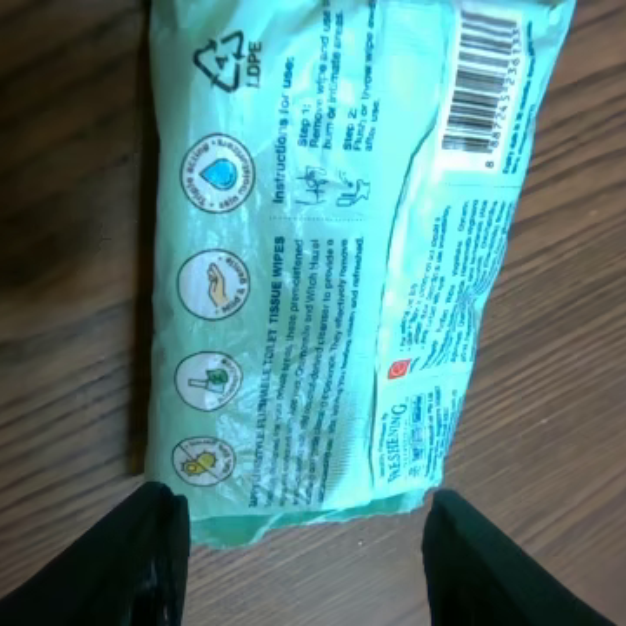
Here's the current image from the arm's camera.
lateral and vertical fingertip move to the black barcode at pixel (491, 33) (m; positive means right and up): (0.034, 0.073)
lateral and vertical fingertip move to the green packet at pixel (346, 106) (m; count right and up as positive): (0.009, 0.062)
